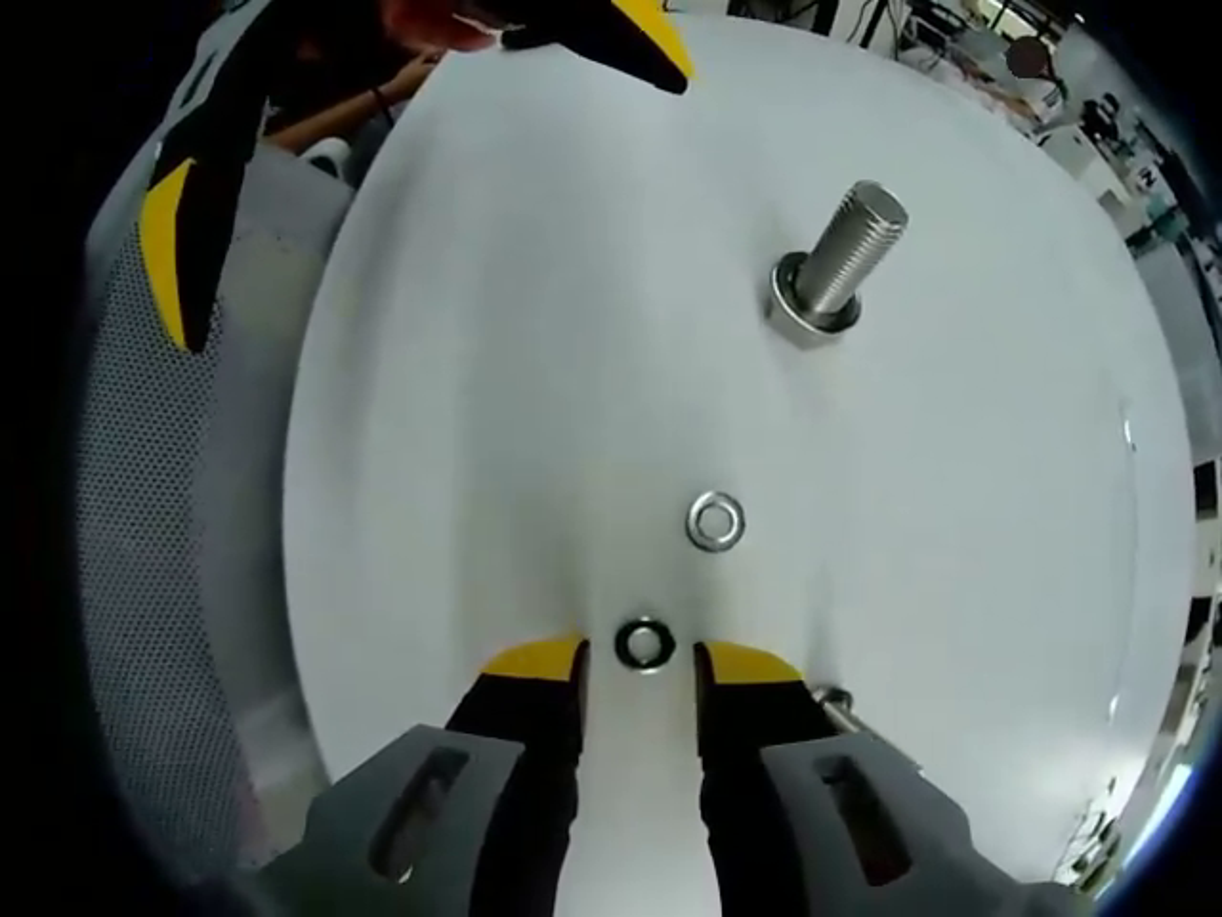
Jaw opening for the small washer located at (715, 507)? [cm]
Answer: 1.9 cm.
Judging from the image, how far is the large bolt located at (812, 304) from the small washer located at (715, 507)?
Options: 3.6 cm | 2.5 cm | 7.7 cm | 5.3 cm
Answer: 7.7 cm
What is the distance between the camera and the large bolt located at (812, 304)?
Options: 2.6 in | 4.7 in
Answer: 4.7 in
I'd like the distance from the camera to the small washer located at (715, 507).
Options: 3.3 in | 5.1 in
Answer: 5.1 in
